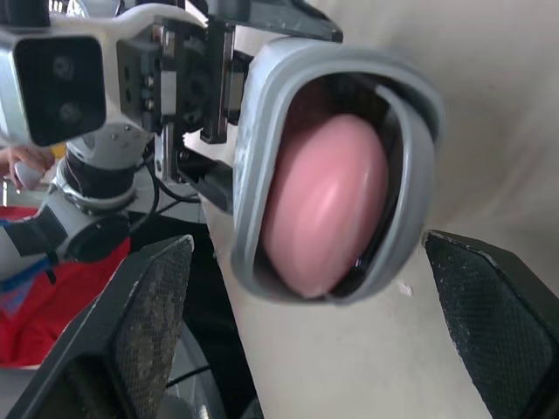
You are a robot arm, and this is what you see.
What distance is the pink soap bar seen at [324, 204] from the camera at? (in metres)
0.070 metres
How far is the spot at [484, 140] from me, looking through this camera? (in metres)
0.113 metres
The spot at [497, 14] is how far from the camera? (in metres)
0.115 metres
